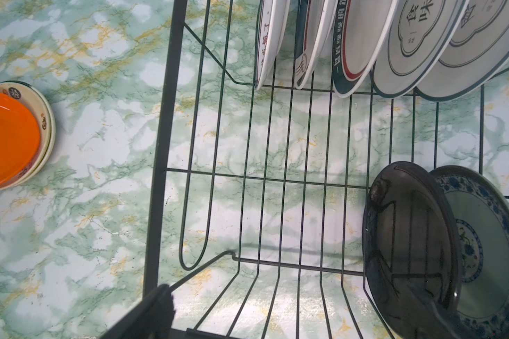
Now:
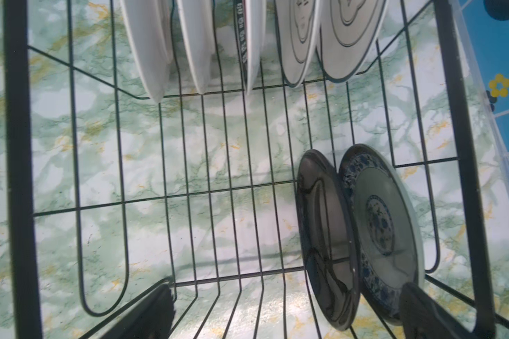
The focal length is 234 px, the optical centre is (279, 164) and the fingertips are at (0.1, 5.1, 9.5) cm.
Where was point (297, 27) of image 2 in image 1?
[401, 40]
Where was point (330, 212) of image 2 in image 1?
[413, 226]
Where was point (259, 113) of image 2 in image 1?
[339, 116]
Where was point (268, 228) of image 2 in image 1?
[329, 228]
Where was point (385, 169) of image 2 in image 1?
[486, 196]
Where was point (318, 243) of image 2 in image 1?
[387, 253]
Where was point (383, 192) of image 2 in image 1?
[475, 219]
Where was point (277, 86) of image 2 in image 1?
[363, 94]
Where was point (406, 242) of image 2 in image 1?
[501, 275]
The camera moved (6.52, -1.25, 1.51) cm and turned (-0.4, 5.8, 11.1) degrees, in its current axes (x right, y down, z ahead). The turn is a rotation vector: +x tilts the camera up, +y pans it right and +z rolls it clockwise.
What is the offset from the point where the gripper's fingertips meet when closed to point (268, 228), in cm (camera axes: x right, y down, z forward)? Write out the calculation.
In image 1: (329, 228)
Lens distortion: small
Without the rotation = (329, 228) rotated by (0.4, -5.8, -11.1) degrees = (316, 217)
Parallax in x = 316 - 268 = 48 px
Pixels from centre = 316 - 279 = 37 px
Depth = (focal length × move right - pixels from centre × move ahead) / parallax = (234 × 6.52 - 37 × 1.51) / 48 = (1525.68 - 55.87) / 48 = 1469.81 / 48 = 30.6 cm
Right of the camera ≈ -1.5 cm
Down from the camera ≈ 7.8 cm
From the fingertips = (right, down, depth) - fingertips = (-1.5, 7.8, 30.6) - (0.1, 5.1, 9.5) = (-1.6, 2.7, 21.1) cm
Between the fingers? no
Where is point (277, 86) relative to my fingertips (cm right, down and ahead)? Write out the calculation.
In image 1: (363, 94)
Lens distortion: small
Without the rotation = (363, 94) rotated by (0.4, -5.8, -11.1) degrees = (323, 82)
Parallax in x = 323 - 277 = 46 px
Pixels from centre = 323 - 279 = 44 px
Depth = (focal length × move right - pixels from centre × move ahead) / parallax = (234 × 6.52 - 44 × 1.51) / 46 = (1525.68 - 66.44) / 46 = 1459.24 / 46 = 31.7 cm
Right of the camera ≈ -0.3 cm
Down from the camera ≈ -9.9 cm
From the fingertips = (right, down, depth) - fingertips = (-0.3, -9.9, 31.7) - (0.1, 5.1, 9.5) = (-0.4, -15.0, 22.2) cm
Between the fingers? no
